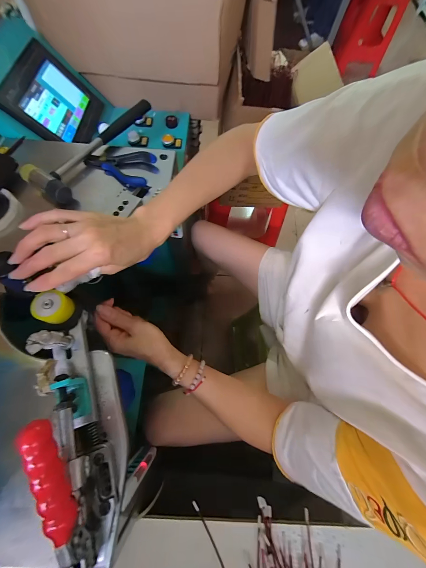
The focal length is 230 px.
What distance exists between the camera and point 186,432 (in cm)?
40.7

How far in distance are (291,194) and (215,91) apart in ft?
1.377

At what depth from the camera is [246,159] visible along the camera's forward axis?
0.355 metres

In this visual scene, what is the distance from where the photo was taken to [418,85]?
17.7 centimetres

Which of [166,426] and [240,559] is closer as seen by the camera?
[240,559]

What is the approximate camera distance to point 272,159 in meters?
0.307

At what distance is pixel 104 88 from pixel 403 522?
2.765 ft

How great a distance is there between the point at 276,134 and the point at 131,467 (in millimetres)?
490

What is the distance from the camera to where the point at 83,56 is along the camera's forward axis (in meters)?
0.483

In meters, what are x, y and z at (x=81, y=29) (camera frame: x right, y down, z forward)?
(-0.254, -0.489, 0.440)

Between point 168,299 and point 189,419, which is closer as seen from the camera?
point 189,419

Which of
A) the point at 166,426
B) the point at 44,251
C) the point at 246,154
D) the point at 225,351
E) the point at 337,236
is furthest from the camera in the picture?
the point at 225,351

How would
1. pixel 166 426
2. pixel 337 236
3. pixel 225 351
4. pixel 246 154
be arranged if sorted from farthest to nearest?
1. pixel 225 351
2. pixel 166 426
3. pixel 246 154
4. pixel 337 236

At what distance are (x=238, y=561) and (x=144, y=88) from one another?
87.4cm

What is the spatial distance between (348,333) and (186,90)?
620 mm

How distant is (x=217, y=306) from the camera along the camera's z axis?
106.6 cm

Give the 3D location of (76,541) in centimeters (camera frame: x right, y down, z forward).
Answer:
(-10.8, 20.4, 18.1)

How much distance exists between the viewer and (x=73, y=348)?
0.268m

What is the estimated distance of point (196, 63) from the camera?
502mm

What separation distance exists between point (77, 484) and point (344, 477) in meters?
0.247

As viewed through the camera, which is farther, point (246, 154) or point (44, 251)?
point (246, 154)

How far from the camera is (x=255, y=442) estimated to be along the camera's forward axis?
0.325 metres

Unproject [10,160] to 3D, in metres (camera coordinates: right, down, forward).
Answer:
(-0.320, -0.196, 0.361)
